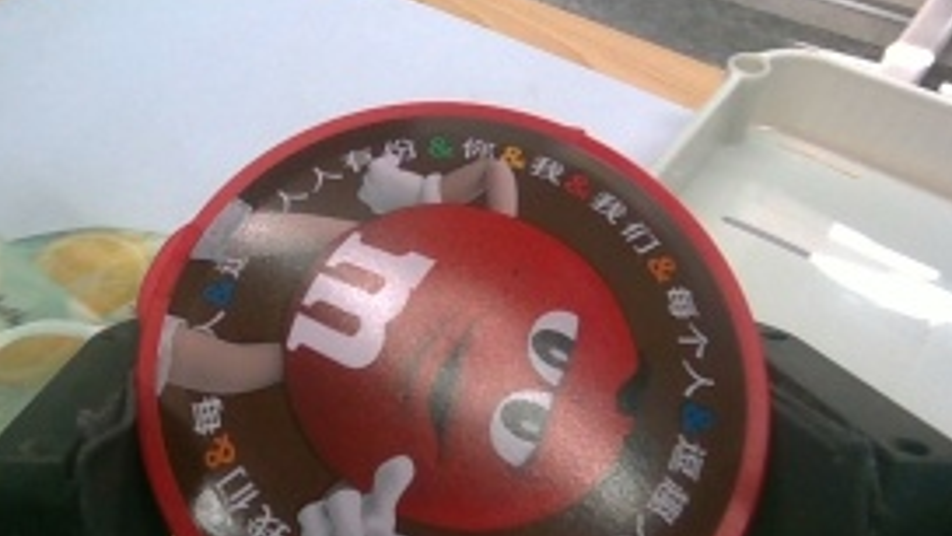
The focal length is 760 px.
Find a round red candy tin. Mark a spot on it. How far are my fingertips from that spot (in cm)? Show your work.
Where the fingertips would meet: at (429, 362), depth ~ 11.2 cm
Round red candy tin: at (456, 383), depth ~ 7.8 cm
Forward = object depth - fingertip depth = 7.8 - 11.2 = -3.4 cm
Right of the fingertips ~ 0.0 cm
Down from the fingertips ~ 0.0 cm
Total distance = sqrt(forward**2 + right**2 + down**2) = sqrt((-3.4)**2 + 0.0**2 + 0.0**2) = 3.4 cm
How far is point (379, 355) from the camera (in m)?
0.080
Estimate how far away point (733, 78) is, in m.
0.308
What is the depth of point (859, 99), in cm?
30.7
